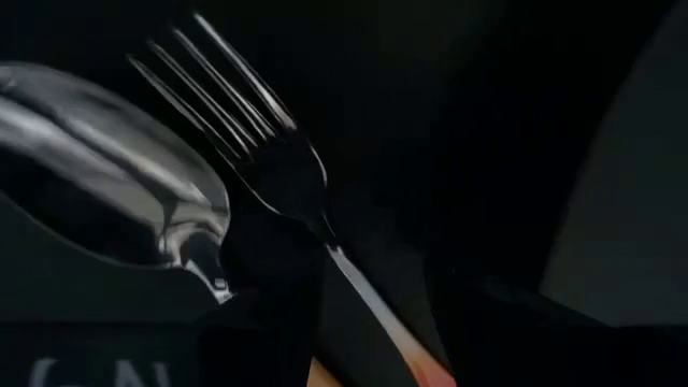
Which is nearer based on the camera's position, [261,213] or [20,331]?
[20,331]

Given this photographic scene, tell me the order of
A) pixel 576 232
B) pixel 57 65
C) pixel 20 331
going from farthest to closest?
pixel 576 232
pixel 57 65
pixel 20 331

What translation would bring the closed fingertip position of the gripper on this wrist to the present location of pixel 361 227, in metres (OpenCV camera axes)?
(-0.005, -0.010, -0.002)

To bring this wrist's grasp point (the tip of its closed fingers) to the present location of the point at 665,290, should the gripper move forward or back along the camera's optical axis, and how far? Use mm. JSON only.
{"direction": "forward", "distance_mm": 29}

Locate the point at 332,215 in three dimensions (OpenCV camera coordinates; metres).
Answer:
(-0.004, 0.005, 0.104)

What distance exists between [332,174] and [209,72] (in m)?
0.041

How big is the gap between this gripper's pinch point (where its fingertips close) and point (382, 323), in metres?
0.029

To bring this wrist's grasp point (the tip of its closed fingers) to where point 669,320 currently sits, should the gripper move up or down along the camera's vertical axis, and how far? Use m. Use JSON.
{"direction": "down", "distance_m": 0.033}

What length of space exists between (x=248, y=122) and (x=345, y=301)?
66 millimetres

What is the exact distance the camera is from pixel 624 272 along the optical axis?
130 mm

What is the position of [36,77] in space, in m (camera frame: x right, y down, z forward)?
(-0.071, -0.027, 0.078)

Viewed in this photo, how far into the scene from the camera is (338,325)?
121 mm

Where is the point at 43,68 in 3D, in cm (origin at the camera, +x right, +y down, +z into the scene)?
(-6.9, -2.9, 7.9)

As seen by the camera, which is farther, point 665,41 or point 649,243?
point 649,243

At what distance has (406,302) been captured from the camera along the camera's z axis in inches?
4.81

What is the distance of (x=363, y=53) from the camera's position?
0.089 meters

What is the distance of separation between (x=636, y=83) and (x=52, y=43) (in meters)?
0.153

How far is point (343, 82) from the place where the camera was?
0.297ft

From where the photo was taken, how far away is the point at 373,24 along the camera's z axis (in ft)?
0.283

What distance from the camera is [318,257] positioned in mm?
109

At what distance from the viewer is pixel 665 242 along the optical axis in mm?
128

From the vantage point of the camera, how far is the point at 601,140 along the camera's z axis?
4.13 inches

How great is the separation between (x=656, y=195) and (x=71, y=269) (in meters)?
0.189

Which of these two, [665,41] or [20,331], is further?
[665,41]

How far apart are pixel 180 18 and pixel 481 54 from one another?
75 millimetres

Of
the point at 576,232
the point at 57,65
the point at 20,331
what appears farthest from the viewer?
the point at 576,232
